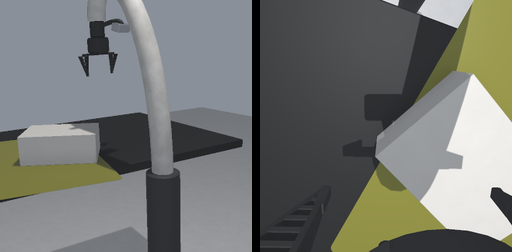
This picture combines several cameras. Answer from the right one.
How far does the box at [463, 157] lie from the point of view of this shot?
A. 32 cm B. 20 cm C. 12 cm
A
How far does the camera sit from pixel [453, 152]?
A. 21 cm B. 32 cm
B
Who's closer to the camera, pixel [374, 132] or pixel [438, 152]?
A. pixel [374, 132] B. pixel [438, 152]
B
How much extra distance from the camera does pixel [365, 200] have compared with pixel [379, 22]?
A. 4 cm B. 9 cm
B
Quick one: how much further out is pixel [365, 189] than pixel [416, 51]?
A. 7 cm B. 3 cm C. 2 cm
A
Pixel [374, 132] from the box at [463, 157], distance?
A. 34 cm B. 16 cm
B
